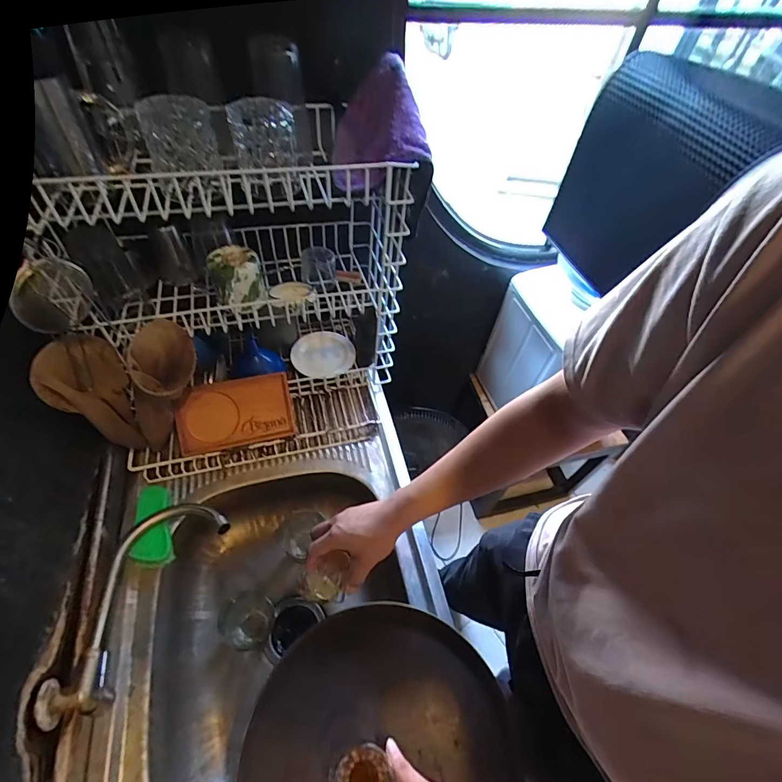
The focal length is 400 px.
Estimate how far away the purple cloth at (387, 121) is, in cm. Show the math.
Edges: (394, 53), (341, 190)
Actual size ≈ 20.1 cm
Size in the image = sqrt((394 - 341)^2 + (190 - 53)^2) = 147 px
Distance from the camera = focal length * actual size / size in the image = 400 * 20.1 / 147 = 54.7 cm
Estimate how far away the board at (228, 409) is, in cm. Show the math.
Edges: (175, 425), (291, 401)
Actual size ≈ 21.6 cm
Size in the image = sqrt((291 - 175)^2 + (425 - 401)^2) = 118 px
Distance from the camera = focal length * actual size / size in the image = 400 * 21.6 / 118 = 73.2 cm
